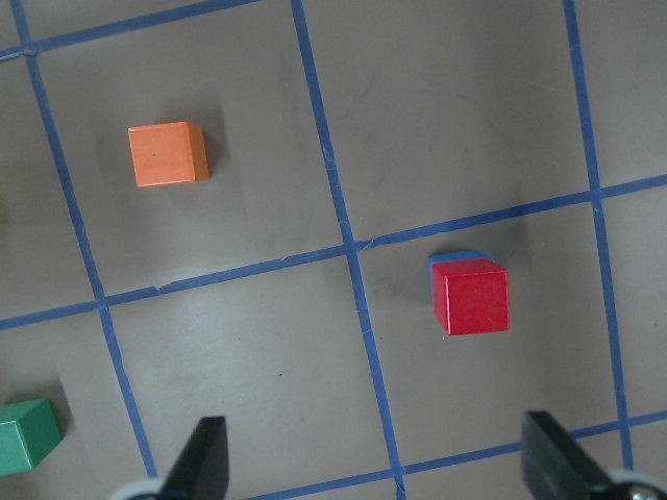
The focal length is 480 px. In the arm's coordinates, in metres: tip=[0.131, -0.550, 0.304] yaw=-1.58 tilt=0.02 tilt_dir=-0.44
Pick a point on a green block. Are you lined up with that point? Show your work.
Green block: at (28, 427)
Where the gripper would land: (346, 280)
Offset right in the image ≈ -0.299 m
Offset up in the image ≈ -0.127 m
Image right, in the arm's axes = (cos(yaw), sin(yaw)) = (cos(-1.58), sin(-1.58)) = (-0.009, -1.000)
Image up, in the arm's axes = (-sin(yaw), cos(yaw)) = (1.000, -0.009)
Move = offset right × image right + offset up × image up = -0.299 × (-0.009, -1.000) + (-0.127) × (1.000, -0.009) = (-0.124, 0.300) m
Goal = tip + move = (0.131, -0.550) + (-0.124, 0.300) = (0.007, -0.250) m
Length of the move = √((-0.124)² + 0.300²) = 0.325 m
Lined up (within 0.02 m)? 0.325 ≥ 0.02, so no
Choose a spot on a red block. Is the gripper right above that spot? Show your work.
Red block: at (471, 291)
Where the gripper would land: (346, 280)
Offset right in the image ≈ 0.094 m
Offset up in the image ≈ 0.004 m
Image right, in the arm's axes = (cos(yaw), sin(yaw)) = (cos(-1.58), sin(-1.58)) = (-0.009, -1.000)
Image up, in the arm's axes = (-sin(yaw), cos(yaw)) = (1.000, -0.009)
Move = offset right × image right + offset up × image up = 0.094 × (-0.009, -1.000) + 0.004 × (1.000, -0.009) = (0.003, -0.094) m
Goal = tip + move = (0.131, -0.550) + (0.003, -0.094) = (0.134, -0.644) m
Length of the move = √(0.003² + (-0.094)²) = 0.094 m
Lined up (within 0.02 m)? 0.094 ≥ 0.02, so no
